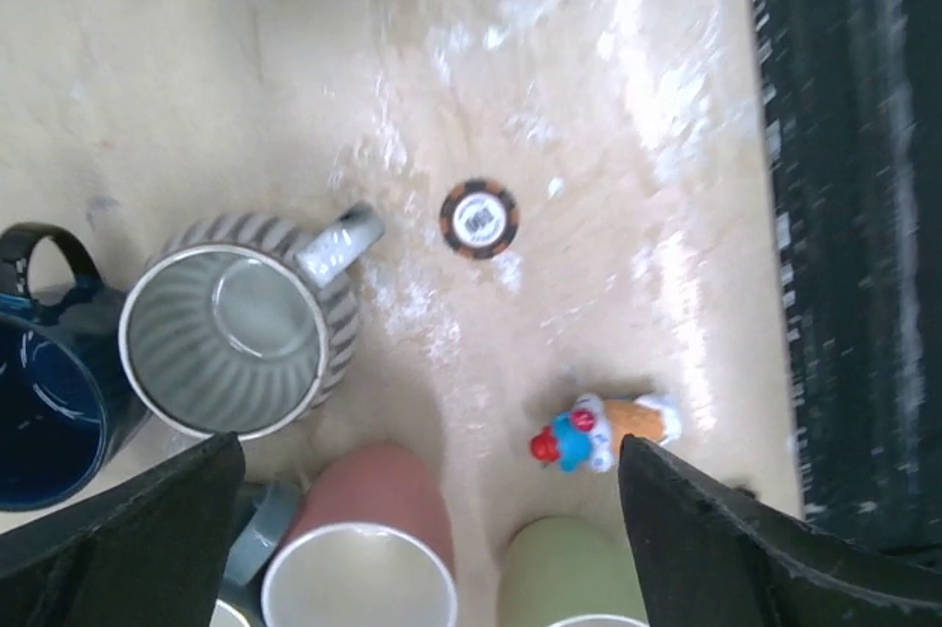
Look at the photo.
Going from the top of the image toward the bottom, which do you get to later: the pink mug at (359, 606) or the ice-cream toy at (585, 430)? the pink mug
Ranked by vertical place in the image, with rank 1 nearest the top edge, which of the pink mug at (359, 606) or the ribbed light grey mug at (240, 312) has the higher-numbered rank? the pink mug
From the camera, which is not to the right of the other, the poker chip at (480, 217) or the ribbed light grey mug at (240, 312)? the ribbed light grey mug
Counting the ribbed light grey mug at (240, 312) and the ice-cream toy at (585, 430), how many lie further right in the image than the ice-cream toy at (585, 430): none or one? none
